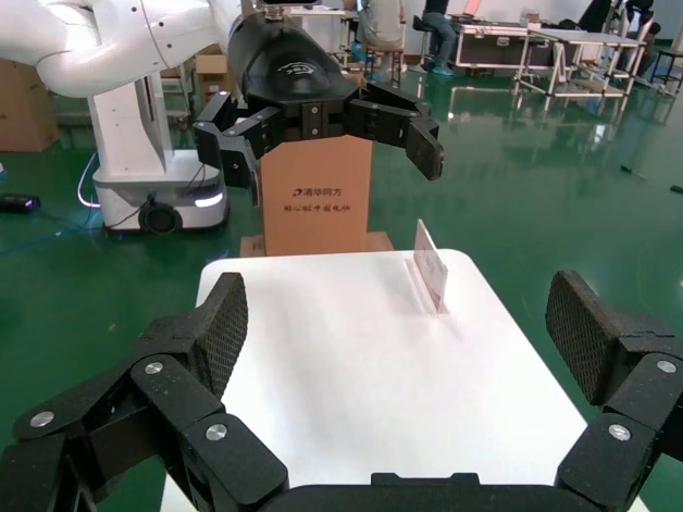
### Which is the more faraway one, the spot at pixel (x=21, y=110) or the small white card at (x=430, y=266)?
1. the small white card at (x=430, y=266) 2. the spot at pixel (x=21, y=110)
2

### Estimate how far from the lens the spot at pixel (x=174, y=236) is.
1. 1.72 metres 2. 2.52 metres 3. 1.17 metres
2

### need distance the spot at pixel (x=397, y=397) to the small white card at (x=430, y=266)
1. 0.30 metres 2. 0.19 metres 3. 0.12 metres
1

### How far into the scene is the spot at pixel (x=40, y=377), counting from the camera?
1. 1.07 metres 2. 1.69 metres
2

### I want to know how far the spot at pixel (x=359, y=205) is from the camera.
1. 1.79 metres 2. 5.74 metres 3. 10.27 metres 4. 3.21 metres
1

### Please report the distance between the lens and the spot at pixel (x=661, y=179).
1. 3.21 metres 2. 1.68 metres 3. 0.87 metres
1

